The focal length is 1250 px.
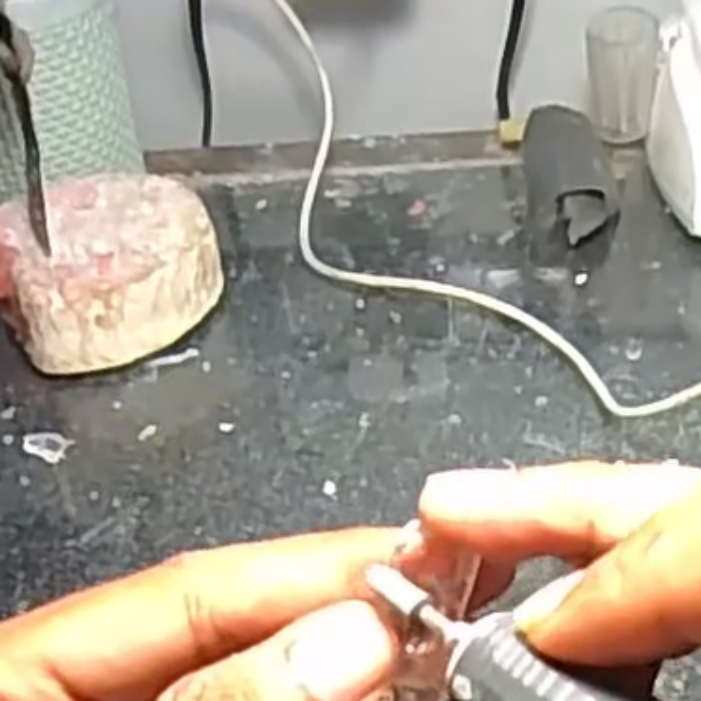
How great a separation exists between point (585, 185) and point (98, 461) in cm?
23.5

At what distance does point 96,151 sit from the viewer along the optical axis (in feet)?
1.826

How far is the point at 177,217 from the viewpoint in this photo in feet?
1.641

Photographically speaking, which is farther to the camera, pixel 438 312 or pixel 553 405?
pixel 438 312

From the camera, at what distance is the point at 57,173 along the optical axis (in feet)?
1.781

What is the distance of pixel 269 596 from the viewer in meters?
0.195

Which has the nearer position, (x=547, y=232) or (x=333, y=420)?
(x=333, y=420)

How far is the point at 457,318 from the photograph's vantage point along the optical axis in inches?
19.41

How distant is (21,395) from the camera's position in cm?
47.8

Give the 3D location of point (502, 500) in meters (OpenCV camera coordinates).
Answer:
(0.023, 0.022, 0.184)

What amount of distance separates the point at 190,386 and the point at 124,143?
5.95 inches

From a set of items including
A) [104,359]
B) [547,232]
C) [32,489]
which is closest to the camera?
[32,489]

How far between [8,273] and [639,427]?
0.804 ft

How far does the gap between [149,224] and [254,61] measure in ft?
0.545

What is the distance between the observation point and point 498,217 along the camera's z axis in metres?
0.551

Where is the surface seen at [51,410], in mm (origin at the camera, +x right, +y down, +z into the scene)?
(-109, 23, 471)

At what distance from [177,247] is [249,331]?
44mm

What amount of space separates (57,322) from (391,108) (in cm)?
24.7

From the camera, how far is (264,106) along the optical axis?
2.100 ft

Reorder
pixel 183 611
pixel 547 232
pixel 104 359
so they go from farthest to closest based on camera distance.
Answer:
pixel 547 232, pixel 104 359, pixel 183 611

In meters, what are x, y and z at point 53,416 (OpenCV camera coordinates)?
(-0.108, 0.024, 0.468)

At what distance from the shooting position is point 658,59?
541mm

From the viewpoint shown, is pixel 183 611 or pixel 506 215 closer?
pixel 183 611
